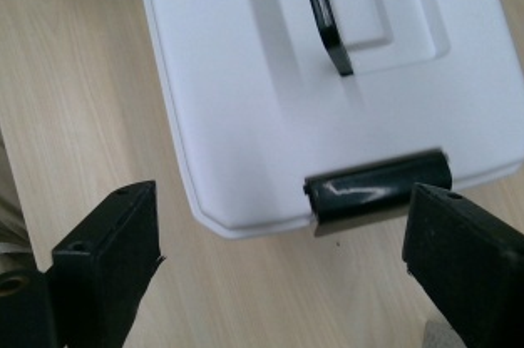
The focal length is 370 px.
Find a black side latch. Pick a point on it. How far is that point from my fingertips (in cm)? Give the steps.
Where the fingertips would meet: pixel (274, 196), depth ~ 11.2 cm
Black side latch: pixel (377, 189), depth ~ 16.6 cm
Forward = object depth - fingertip depth = 16.6 - 11.2 = 5.4 cm
Right of the fingertips ~ 5.1 cm
Down from the fingertips ~ 0.0 cm
Distance = sqrt(forward**2 + right**2 + down**2) = sqrt(5.4**2 + 5.1**2 + 0.0**2) = 7.4 cm
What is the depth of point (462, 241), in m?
0.08
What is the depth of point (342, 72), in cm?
17.0
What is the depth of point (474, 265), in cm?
7.3
